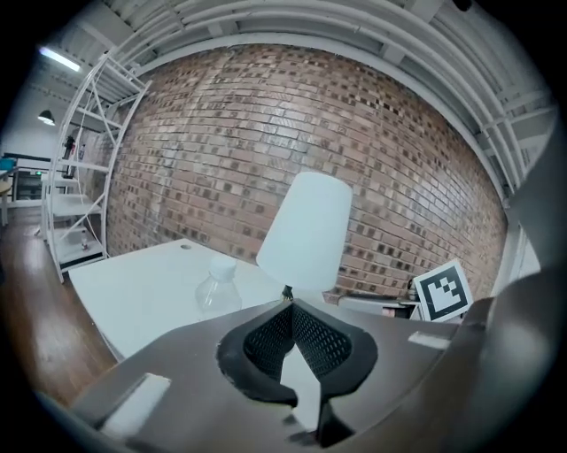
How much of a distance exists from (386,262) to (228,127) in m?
1.197

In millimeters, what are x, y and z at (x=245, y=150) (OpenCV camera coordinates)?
(-215, -407, 626)

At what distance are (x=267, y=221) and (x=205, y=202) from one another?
366 mm

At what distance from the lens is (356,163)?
613 mm

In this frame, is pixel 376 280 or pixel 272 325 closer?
pixel 272 325

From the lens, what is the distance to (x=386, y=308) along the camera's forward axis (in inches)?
5.59

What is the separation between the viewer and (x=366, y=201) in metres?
0.632

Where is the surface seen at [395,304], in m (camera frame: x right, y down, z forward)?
(0.145, 0.102, 0.133)

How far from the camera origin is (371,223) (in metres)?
0.643

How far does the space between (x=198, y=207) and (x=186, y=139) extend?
1.516ft

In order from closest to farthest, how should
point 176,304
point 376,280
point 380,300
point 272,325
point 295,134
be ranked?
point 272,325 → point 380,300 → point 176,304 → point 295,134 → point 376,280

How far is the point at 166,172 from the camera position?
64.7cm

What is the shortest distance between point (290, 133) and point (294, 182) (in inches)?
22.63

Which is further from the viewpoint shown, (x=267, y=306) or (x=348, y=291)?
(x=348, y=291)

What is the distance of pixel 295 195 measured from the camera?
0.204 metres

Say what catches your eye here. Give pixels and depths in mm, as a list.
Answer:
- bottle (216, 287): 145 mm
- shade (306, 232): 187 mm

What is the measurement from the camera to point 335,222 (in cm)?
19.1

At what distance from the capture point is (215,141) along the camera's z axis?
0.623 m
